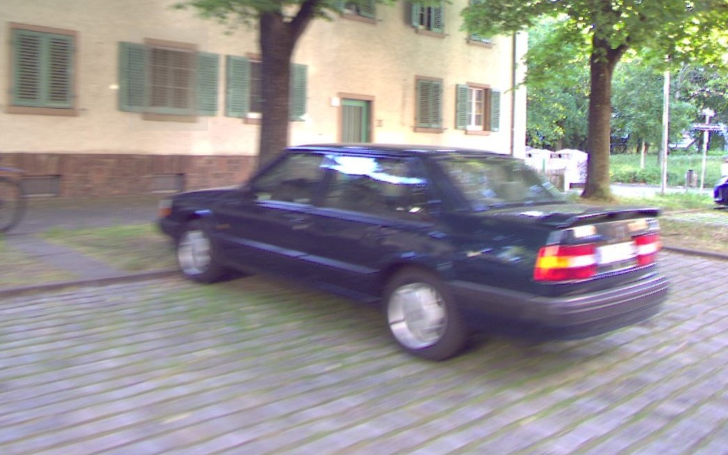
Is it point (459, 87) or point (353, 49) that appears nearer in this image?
point (353, 49)

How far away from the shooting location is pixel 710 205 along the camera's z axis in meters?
18.0

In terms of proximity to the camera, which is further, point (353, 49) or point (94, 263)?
point (353, 49)

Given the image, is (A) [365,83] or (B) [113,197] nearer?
(B) [113,197]

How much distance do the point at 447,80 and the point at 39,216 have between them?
45.9ft

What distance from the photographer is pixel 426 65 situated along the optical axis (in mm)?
20313

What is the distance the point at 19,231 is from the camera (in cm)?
865

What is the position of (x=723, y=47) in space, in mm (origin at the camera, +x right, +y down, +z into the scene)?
(9501, -4653, 19228)

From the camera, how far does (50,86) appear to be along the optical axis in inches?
485

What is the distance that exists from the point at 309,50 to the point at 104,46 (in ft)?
18.1

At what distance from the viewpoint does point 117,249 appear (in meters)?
7.61

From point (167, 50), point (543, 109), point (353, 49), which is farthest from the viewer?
point (543, 109)

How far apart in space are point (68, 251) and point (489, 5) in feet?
39.6

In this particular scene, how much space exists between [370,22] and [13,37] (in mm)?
9535

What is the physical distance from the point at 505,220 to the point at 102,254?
4.70 m

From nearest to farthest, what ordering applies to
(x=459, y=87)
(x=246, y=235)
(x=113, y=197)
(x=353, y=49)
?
1. (x=246, y=235)
2. (x=113, y=197)
3. (x=353, y=49)
4. (x=459, y=87)

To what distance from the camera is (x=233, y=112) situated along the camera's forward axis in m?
15.4

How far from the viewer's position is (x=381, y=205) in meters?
5.87

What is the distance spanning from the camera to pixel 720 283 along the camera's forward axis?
8.18 m

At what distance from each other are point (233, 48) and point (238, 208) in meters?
9.97

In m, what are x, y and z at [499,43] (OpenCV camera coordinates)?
(4.37, -5.82, 22.88)

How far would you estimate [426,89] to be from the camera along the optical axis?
20.3m

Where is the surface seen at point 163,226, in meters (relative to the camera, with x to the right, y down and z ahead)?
(-2.14, 0.00, 7.26)
